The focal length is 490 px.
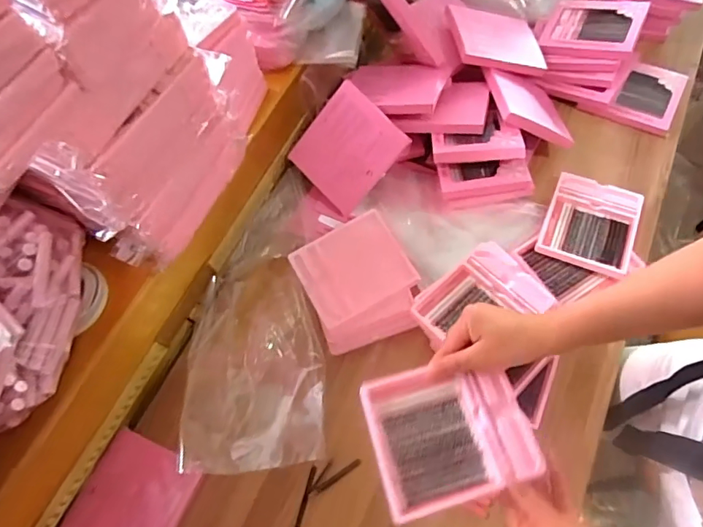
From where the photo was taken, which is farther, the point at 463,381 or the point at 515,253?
the point at 515,253

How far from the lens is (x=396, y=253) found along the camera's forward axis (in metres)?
0.735

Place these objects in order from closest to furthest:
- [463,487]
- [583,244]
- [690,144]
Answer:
[463,487]
[583,244]
[690,144]

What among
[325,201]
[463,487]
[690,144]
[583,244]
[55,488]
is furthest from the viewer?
[690,144]

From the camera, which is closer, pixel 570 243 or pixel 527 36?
pixel 570 243

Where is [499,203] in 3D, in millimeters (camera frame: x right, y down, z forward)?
(244, -99, 787)

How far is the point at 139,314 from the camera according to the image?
0.688m

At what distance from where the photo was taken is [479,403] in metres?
0.506

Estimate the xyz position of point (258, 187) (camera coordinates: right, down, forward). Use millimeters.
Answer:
(-149, -123, 810)

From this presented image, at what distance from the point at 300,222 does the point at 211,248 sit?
5.70 inches

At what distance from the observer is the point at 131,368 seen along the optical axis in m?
0.697

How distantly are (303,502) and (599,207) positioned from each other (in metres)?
0.630

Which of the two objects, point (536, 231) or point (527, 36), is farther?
point (527, 36)

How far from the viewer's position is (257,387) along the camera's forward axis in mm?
780

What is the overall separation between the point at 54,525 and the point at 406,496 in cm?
48.0

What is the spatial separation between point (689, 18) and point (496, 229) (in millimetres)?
571

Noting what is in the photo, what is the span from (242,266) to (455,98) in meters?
0.450

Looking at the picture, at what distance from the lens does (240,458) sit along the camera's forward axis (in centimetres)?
70.8

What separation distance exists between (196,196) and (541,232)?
506 mm

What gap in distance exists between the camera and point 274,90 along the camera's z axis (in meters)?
0.770

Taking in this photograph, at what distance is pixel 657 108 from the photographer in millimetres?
867

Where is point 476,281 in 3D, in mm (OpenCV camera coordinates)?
(180, 26, 691)

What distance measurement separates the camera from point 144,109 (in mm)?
514
